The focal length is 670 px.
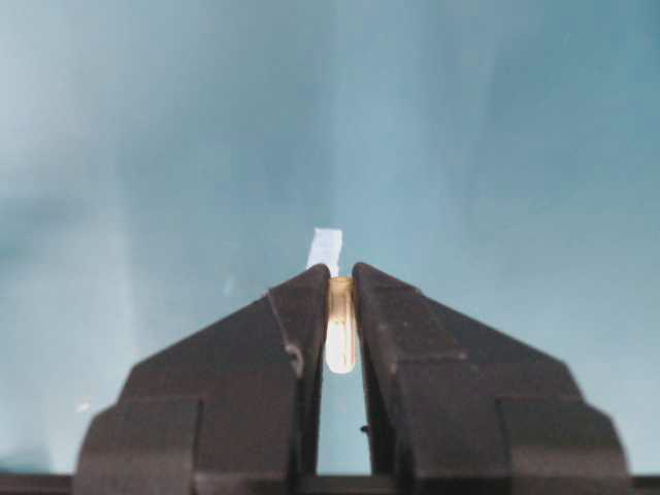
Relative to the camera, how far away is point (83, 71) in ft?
0.658

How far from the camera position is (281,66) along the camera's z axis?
0.200 meters

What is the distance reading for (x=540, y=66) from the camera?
199 mm

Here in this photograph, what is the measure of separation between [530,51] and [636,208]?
0.202 ft

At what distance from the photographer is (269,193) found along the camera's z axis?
0.702 feet

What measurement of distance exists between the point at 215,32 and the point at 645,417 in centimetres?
19.5

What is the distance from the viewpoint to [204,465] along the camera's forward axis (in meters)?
0.064

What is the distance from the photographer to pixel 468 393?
74 mm

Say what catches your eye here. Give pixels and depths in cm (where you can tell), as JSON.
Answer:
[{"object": "tape square", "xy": [325, 249], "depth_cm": 22.0}, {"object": "rod", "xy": [340, 335]}]

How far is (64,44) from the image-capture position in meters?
0.197

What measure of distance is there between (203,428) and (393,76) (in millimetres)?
154

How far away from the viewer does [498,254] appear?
219 mm

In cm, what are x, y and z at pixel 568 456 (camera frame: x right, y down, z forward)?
(2.3, 1.9, 6.4)

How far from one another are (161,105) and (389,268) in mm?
89

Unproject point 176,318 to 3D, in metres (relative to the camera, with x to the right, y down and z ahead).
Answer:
(-0.052, 0.021, 0.232)
